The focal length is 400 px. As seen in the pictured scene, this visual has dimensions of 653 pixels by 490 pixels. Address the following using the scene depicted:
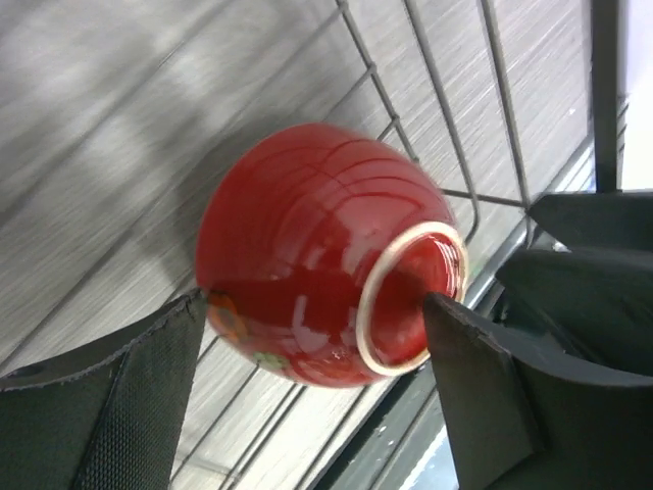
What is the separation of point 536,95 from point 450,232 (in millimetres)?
262

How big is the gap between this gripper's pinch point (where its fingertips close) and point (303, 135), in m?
0.062

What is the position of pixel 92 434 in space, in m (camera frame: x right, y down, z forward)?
(-0.044, 0.035, 0.074)

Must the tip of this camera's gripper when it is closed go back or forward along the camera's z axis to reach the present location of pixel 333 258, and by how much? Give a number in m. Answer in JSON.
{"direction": "back", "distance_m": 0.021}

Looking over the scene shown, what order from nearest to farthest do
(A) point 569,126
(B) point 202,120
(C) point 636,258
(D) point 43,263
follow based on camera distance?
1. (C) point 636,258
2. (D) point 43,263
3. (B) point 202,120
4. (A) point 569,126

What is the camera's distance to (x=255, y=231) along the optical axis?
138 millimetres

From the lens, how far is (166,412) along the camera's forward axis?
0.361ft

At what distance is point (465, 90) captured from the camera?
273 mm

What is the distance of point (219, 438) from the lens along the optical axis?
0.223 metres

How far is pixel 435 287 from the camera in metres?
0.151

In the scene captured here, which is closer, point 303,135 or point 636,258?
point 636,258

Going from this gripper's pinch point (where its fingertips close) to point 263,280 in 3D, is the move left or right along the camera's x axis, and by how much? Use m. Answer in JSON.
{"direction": "left", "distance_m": 0.018}

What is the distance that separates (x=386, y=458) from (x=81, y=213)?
330mm

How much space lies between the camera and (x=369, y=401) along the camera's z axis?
1.034 ft

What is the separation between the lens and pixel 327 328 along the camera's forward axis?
13.1cm

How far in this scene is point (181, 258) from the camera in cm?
17.6

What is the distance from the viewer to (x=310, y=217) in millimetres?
132

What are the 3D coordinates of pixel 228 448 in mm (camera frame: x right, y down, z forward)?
(-58, 116, 230)

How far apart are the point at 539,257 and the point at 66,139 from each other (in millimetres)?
162

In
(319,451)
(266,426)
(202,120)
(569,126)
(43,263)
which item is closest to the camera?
(43,263)

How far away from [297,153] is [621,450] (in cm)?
12.3

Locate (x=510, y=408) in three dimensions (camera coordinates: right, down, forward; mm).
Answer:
(38, 34, 83)

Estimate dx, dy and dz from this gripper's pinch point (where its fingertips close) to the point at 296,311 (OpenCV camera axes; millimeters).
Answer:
(-7, 3, -18)

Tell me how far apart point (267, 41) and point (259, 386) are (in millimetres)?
180

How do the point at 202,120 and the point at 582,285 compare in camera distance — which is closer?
the point at 582,285

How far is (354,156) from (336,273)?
0.150ft
